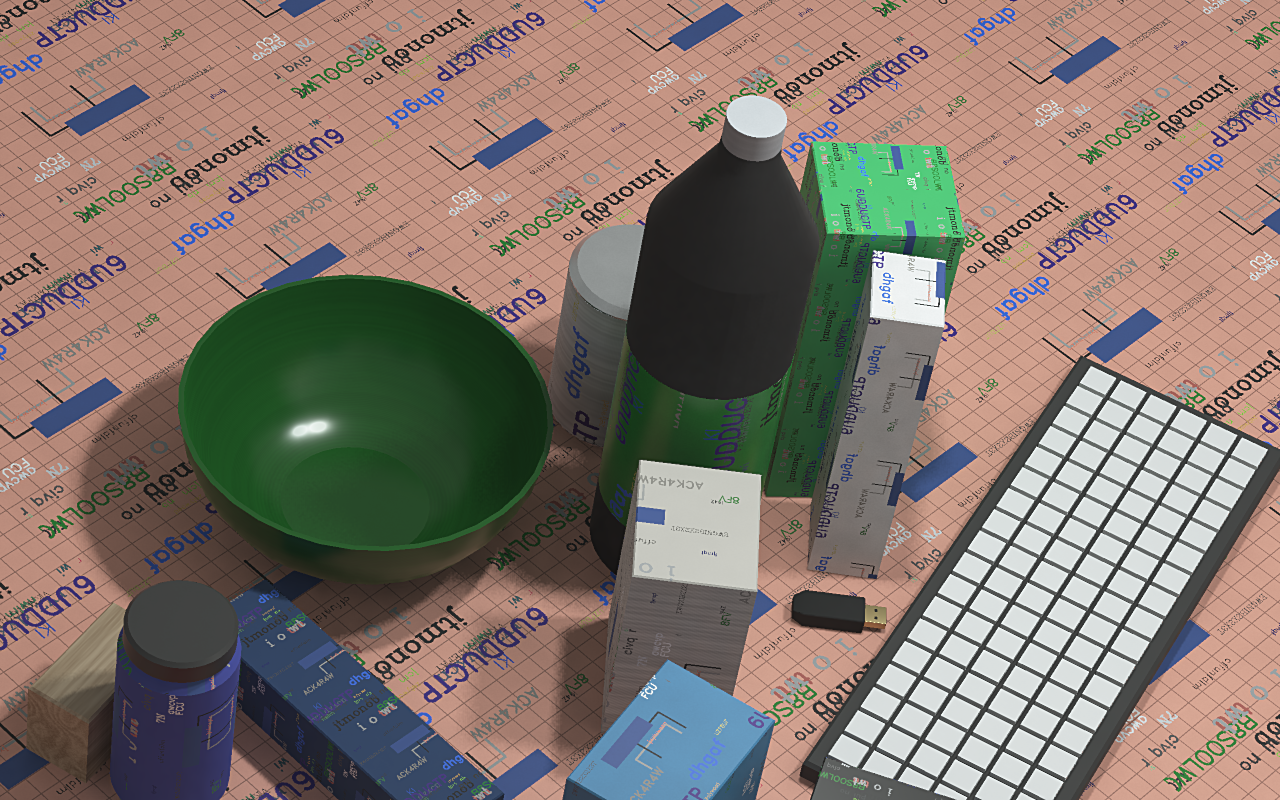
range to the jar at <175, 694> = 1.9 metres
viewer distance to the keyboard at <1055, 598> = 2.2 metres
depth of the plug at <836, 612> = 2.1 metres
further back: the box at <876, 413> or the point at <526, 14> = the point at <526, 14>
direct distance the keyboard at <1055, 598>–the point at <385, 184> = 0.5 metres
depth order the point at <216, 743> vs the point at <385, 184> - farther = the point at <385, 184>
